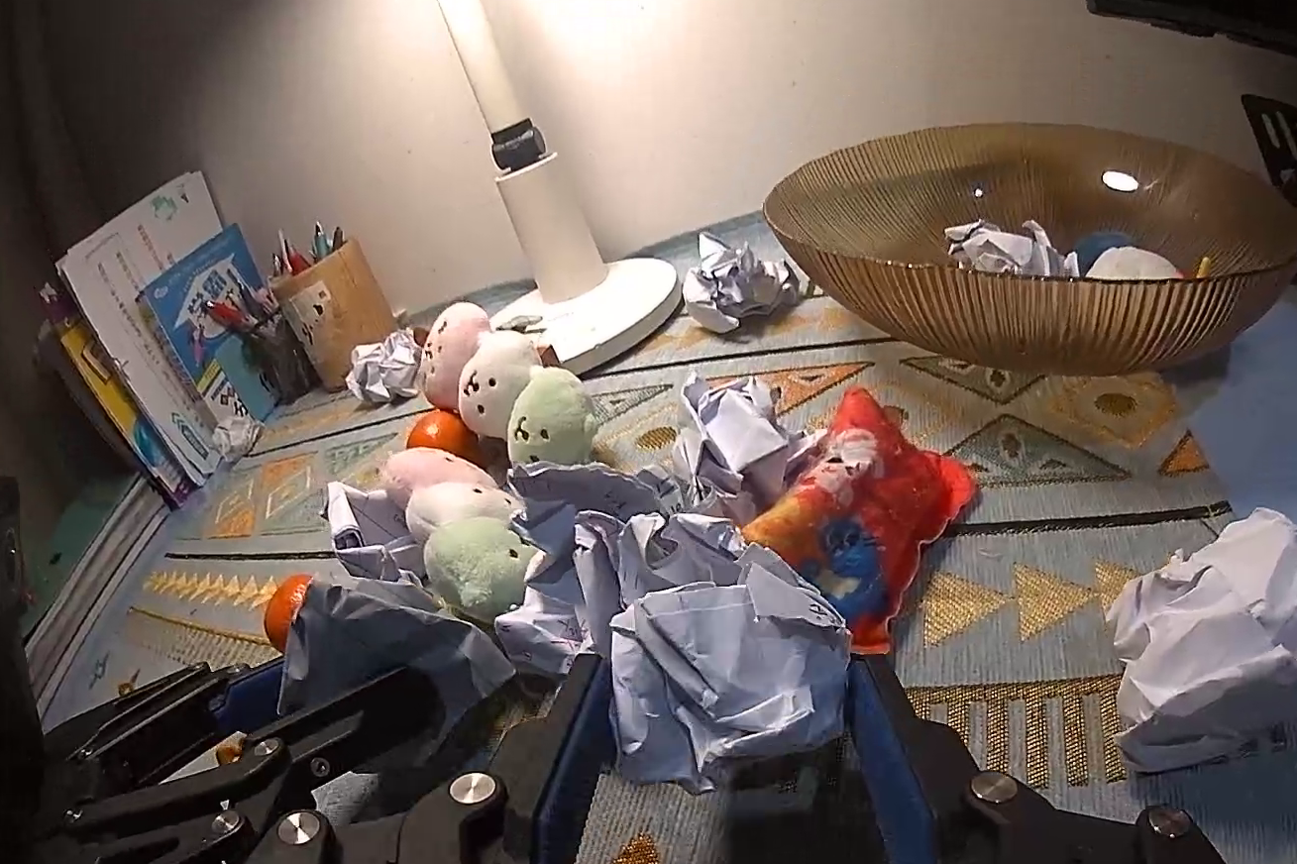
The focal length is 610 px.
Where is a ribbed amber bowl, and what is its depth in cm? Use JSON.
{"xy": [1035, 305], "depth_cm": 16.1}
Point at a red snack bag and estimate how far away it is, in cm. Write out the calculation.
Position in the image: (862, 523)
Edge pixels: (796, 470), (919, 567)
Span in the image = sqrt((919 - 796)^2 + (567 - 470)^2) = 157 px
Physical span ≈ 4.6 cm
Depth = focal length * physical span / span in the image = 610 * 4.6 / 157 = 17.9 cm
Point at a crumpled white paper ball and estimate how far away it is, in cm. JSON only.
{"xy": [728, 674], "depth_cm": 11.0}
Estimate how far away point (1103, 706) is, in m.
0.13
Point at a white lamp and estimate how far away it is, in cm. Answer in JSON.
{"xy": [540, 186], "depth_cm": 34.2}
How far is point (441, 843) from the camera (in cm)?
6.4
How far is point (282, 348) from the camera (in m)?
0.49
